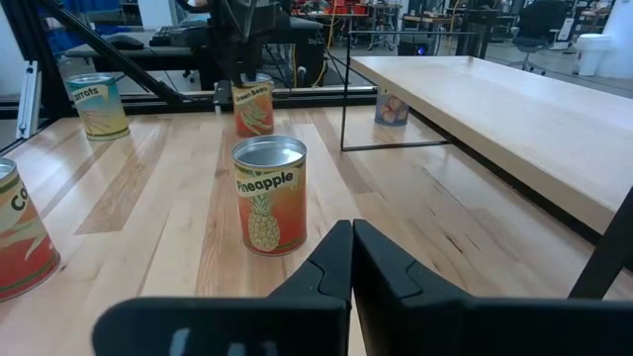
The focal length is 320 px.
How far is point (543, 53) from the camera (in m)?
3.870
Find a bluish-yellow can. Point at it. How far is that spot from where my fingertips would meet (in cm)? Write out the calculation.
Where the fingertips would meet: at (350, 233), depth ≈ 10.9 cm
Bluish-yellow can: at (93, 87), depth ≈ 52.1 cm
Forward = object depth − fingertip depth = 52.1 − 10.9 = 41.2 cm
Right of the fingertips ≈ -38.3 cm
Down from the fingertips ≈ -16.8 cm
Distance = √(forward² + right² + down²) = √(41.2² + (-38.3)² + (-16.8)²) = 58.7 cm
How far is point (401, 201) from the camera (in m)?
0.410
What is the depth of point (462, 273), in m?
0.301
